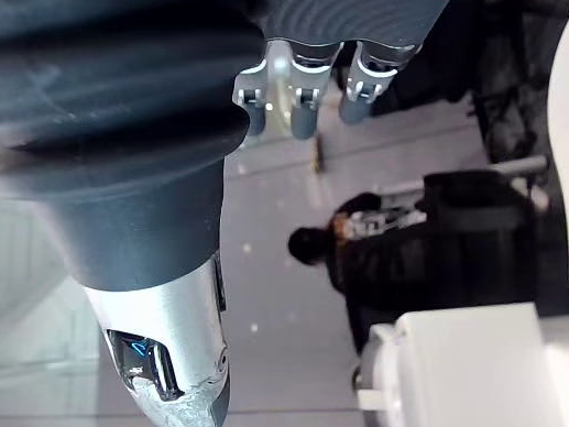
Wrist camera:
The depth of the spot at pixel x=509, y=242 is 86.1 cm.
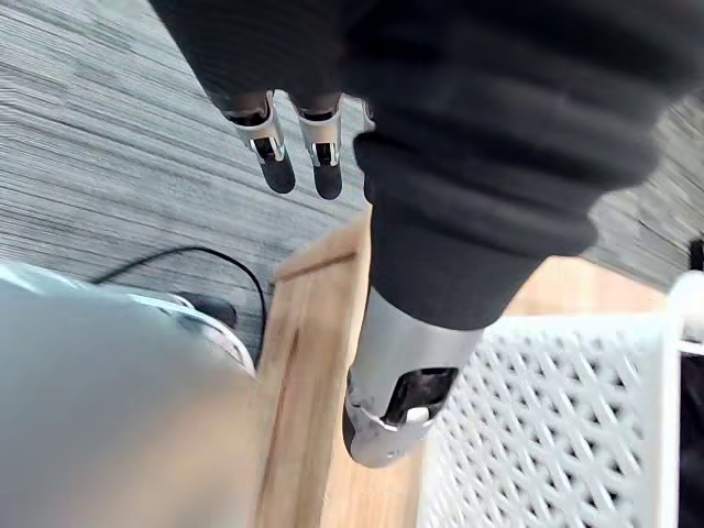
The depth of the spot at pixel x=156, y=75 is 55.4 cm.
